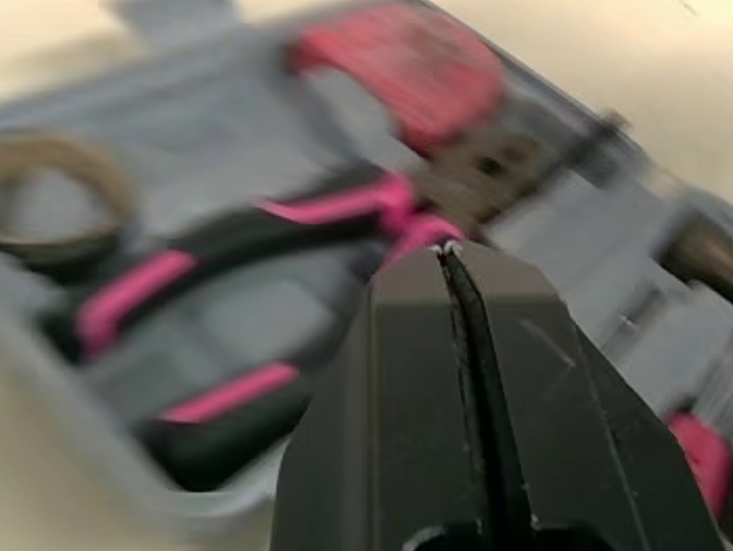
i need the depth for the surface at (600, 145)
257 millimetres.
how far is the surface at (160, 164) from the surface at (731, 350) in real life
154 millimetres.
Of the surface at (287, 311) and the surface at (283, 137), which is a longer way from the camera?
The surface at (283, 137).
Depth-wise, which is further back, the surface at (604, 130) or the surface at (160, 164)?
The surface at (604, 130).
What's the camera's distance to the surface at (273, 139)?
229 millimetres.
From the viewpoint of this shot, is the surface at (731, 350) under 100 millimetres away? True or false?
False.
